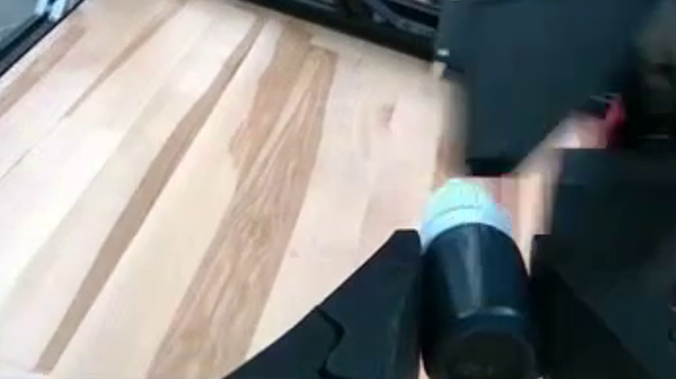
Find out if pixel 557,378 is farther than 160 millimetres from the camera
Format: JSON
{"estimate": false}
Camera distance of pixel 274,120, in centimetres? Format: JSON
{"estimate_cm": 50.8}
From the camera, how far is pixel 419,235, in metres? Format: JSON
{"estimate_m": 0.106}
